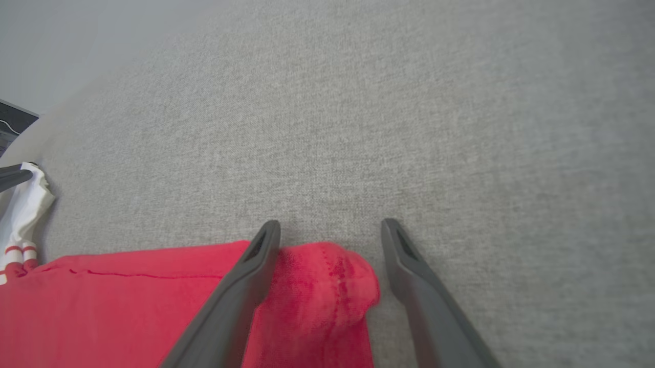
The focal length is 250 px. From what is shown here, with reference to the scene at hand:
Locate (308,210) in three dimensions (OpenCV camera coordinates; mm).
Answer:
(-8, 12, 109)

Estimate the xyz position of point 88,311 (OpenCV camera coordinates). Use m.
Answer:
(-0.139, 0.075, 0.141)

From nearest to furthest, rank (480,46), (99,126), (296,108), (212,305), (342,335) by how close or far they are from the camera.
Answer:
1. (212,305)
2. (342,335)
3. (480,46)
4. (296,108)
5. (99,126)

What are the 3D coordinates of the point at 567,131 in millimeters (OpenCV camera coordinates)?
(82, -18, 84)

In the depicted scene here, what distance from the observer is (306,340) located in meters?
0.087

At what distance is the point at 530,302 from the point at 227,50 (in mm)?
213

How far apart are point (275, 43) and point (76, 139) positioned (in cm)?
23.0

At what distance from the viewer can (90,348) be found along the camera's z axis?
13.4 centimetres

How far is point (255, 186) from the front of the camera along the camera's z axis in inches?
4.91

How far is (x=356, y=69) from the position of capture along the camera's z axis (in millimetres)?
126

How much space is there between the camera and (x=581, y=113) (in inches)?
3.31

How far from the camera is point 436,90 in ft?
0.349

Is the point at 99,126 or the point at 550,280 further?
the point at 99,126

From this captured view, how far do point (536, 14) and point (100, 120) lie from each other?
32.6 cm

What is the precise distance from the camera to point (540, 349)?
70mm

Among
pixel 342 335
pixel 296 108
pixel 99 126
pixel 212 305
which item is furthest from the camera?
pixel 99 126

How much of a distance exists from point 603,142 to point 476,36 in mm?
65

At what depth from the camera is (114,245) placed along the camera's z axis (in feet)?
0.506

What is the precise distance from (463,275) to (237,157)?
0.378ft

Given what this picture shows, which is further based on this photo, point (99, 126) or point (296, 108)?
point (99, 126)

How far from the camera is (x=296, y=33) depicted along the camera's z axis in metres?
0.156

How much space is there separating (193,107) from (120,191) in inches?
3.02

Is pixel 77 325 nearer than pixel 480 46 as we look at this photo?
No
